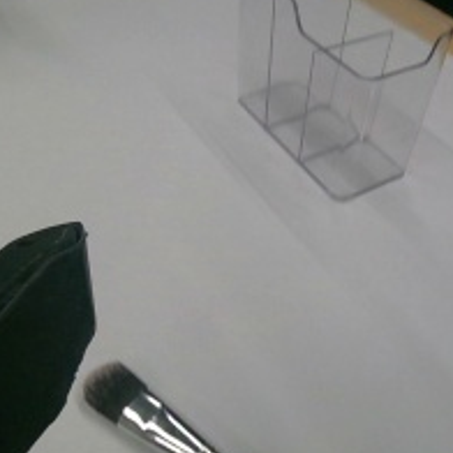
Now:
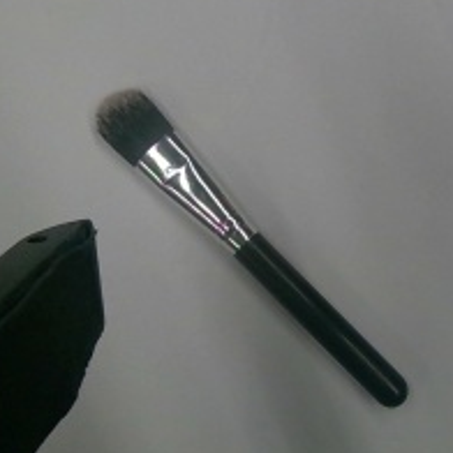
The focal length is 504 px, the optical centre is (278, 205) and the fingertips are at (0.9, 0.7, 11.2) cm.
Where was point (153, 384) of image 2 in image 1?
out of view
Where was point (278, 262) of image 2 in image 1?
out of view
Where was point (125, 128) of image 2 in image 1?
[108, 391]
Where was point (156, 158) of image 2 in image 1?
[134, 409]
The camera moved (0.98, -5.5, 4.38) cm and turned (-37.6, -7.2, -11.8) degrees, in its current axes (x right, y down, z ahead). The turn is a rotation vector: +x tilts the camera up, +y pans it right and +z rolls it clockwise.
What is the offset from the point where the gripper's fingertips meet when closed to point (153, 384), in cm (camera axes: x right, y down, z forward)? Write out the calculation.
In image 1: out of view, so can't triangulate
Depth ≈ 17.4 cm
Right of the camera = (x − centre x) × depth / focal length = (153 − 278) × 17.4 / 504 = -4.3 cm
Down from the camera = (y − centre y) × depth / focal length = (384 − 205) × 17.4 / 504 = 6.2 cm
Offset = (right, down, depth) − fingertips = (-4.3, 6.2, 17.4) − (0.9, 0.7, 11.2) = (-5.2, 5.5, 6.2) cm
If I closed now, would that point be between the fingertips? no
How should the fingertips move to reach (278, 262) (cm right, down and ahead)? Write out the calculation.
In image 1: out of view, so can't triangulate
Depth ≈ 17.2 cm
Right of the camera = (x − centre x) × depth / focal length = (278 − 278) × 17.2 / 504 = 0.0 cm
Down from the camera = (y − centre y) × depth / focal length = (262 − 205) × 17.2 / 504 = 1.9 cm
Offset = (right, down, depth) − fingertips = (0.0, 1.9, 17.2) − (0.9, 0.7, 11.2) = (-0.9, 1.2, 6.0) cm
If I closed now, would that point be between the fingertips? no
